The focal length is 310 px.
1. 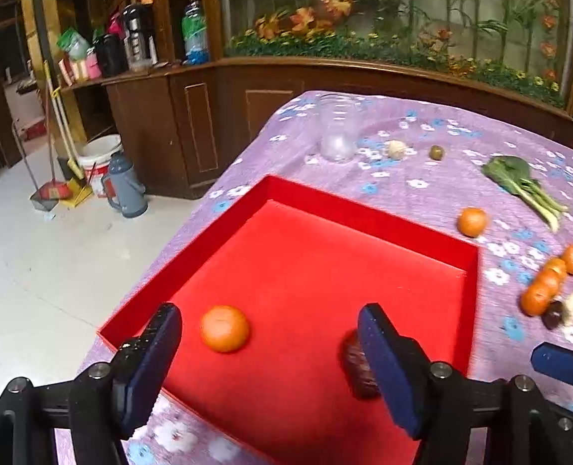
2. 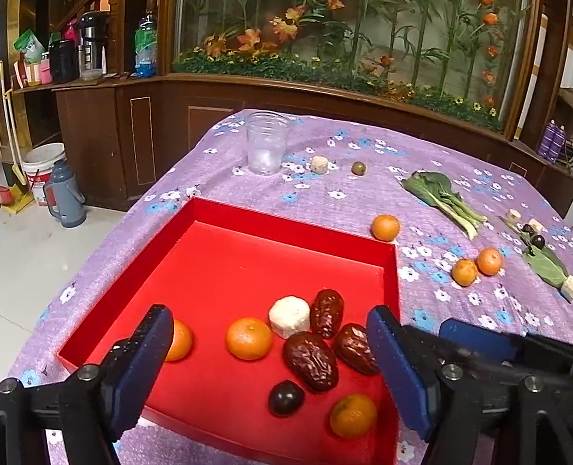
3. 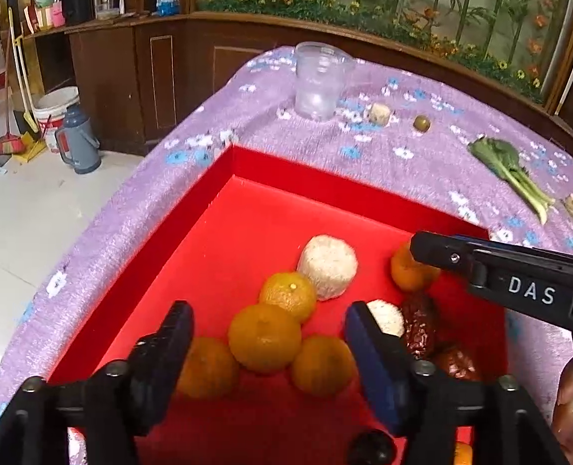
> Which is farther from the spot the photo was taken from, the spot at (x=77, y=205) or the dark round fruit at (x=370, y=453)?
spot at (x=77, y=205)
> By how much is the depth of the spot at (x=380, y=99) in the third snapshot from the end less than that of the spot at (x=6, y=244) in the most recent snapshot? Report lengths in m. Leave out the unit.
0.327
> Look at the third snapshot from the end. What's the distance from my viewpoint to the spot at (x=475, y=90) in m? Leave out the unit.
1.043
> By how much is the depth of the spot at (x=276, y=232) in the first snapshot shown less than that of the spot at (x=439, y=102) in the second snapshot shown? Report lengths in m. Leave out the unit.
0.973
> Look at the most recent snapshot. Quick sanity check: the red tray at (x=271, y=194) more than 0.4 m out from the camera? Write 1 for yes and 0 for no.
0
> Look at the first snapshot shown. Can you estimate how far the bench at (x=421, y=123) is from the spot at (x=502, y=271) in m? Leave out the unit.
0.391
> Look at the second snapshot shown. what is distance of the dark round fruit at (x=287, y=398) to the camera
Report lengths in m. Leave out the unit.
0.179
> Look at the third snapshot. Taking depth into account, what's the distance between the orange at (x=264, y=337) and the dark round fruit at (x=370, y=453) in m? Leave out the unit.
0.077
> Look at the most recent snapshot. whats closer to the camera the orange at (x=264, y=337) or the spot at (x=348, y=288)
orange at (x=264, y=337)
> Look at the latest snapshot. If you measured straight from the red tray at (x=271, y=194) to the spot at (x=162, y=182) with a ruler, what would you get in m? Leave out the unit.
0.093
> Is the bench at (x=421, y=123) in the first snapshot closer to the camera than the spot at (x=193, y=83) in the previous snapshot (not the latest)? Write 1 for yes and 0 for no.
1
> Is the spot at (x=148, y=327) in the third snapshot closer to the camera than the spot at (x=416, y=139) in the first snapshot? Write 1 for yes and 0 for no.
1
